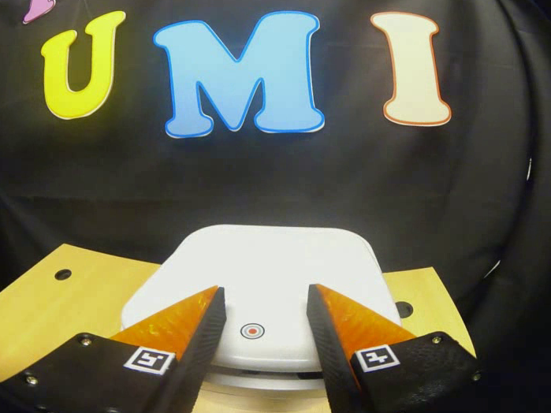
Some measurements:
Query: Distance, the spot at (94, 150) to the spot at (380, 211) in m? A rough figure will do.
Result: 0.69m
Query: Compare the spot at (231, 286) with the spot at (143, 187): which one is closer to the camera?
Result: the spot at (231, 286)
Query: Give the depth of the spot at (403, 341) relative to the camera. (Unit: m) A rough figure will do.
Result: 0.07m
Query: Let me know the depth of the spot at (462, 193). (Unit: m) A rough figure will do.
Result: 0.51m
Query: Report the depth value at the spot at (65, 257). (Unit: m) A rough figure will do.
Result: 0.51m
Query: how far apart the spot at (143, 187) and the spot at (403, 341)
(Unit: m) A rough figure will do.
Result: 0.60m
